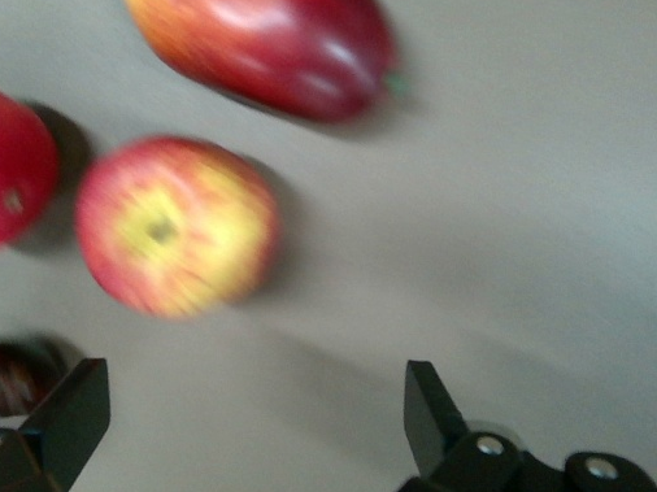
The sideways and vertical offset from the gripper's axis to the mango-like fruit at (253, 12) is 0.2 cm left and 12.6 cm up.
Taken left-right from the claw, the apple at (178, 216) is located 2.8 cm left.
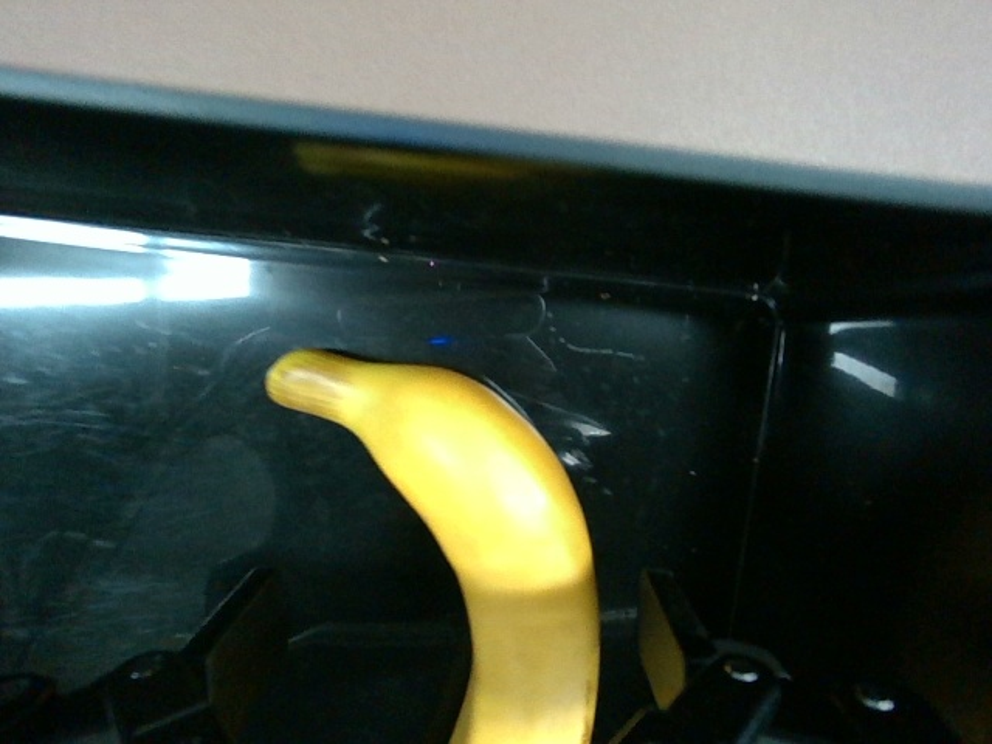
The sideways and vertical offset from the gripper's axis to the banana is 0.6 cm right and 4.0 cm up.
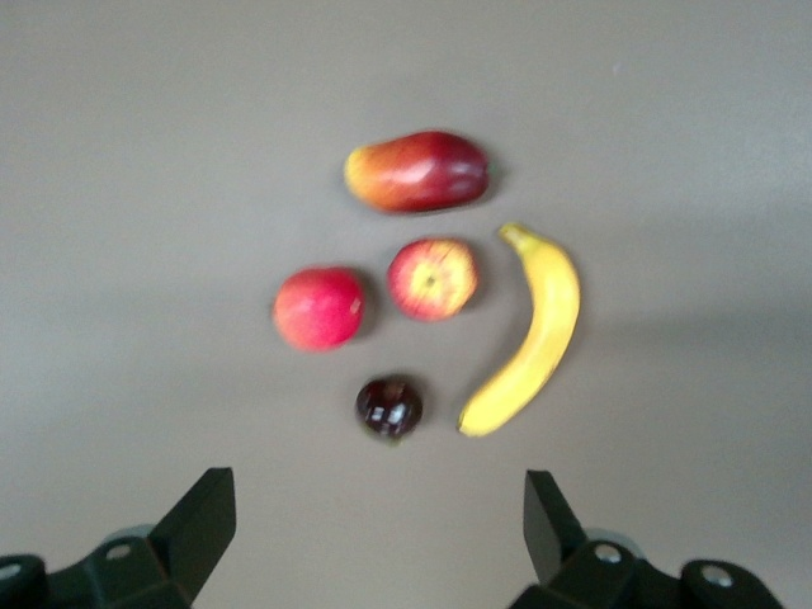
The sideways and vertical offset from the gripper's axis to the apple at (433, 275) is 2.8 cm right and 6.9 cm up.
